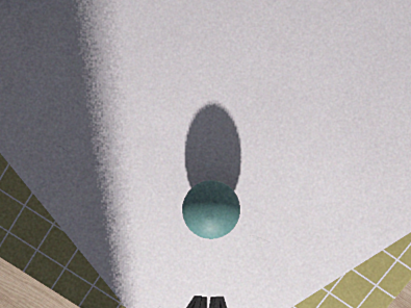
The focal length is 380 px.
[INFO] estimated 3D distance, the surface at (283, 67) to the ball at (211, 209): 8.9 cm
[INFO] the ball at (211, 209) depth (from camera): 19.4 cm
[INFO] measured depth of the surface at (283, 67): 21.1 cm
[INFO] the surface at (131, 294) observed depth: 24.0 cm
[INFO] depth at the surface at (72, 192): 23.3 cm
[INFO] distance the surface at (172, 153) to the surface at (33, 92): 8.7 cm
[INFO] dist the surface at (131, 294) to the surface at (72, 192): 7.4 cm
